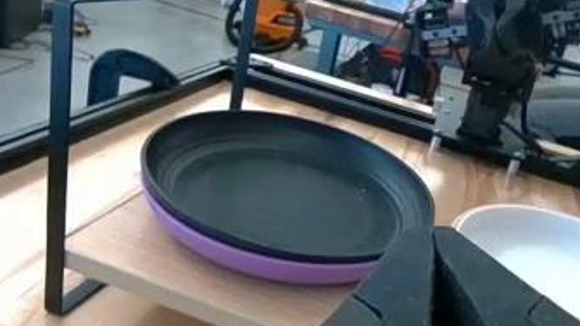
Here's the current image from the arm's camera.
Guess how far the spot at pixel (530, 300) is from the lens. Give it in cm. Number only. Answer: 6.9
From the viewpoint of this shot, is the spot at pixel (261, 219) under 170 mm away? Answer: nope
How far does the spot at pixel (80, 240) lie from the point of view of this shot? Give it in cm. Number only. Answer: 33.9
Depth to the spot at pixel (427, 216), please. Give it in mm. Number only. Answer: 380
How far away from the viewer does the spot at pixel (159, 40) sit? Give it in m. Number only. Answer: 3.832
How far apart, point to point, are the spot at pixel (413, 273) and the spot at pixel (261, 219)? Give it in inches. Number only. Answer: 11.5
